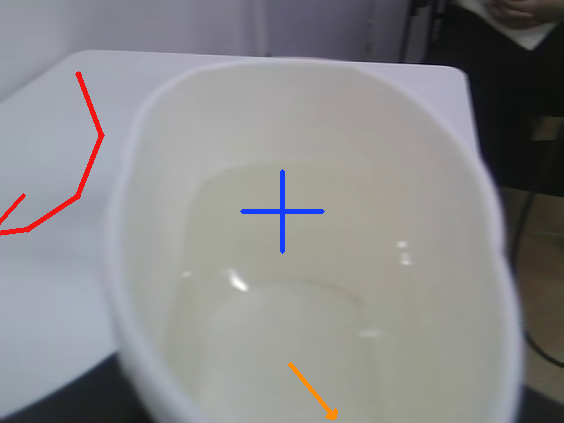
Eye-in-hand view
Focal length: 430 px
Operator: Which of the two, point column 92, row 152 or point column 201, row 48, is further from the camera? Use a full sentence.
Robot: Of the pair point column 92, row 152 and point column 201, row 48, the one farther out is point column 201, row 48.
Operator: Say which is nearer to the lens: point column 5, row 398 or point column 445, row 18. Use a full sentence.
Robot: Of point column 5, row 398 and point column 445, row 18, the camera is closer to point column 5, row 398.
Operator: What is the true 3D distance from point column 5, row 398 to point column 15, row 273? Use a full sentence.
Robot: The vector from point column 5, row 398 to point column 15, row 273 has a length of 11.1 centimetres.
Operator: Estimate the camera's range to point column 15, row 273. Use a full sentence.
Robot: The depth of point column 15, row 273 is 35.0 centimetres.
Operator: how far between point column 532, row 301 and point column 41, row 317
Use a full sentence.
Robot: The Euclidean distance from point column 532, row 301 to point column 41, row 317 measures 128.7 centimetres.
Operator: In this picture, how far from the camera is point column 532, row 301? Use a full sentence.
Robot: Point column 532, row 301 is at a depth of 123.2 centimetres.
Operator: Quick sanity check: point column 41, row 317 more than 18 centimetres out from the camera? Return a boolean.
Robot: True
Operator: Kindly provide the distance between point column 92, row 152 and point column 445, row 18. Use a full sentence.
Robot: The actual distance between point column 92, row 152 and point column 445, row 18 is close to 114.7 centimetres.
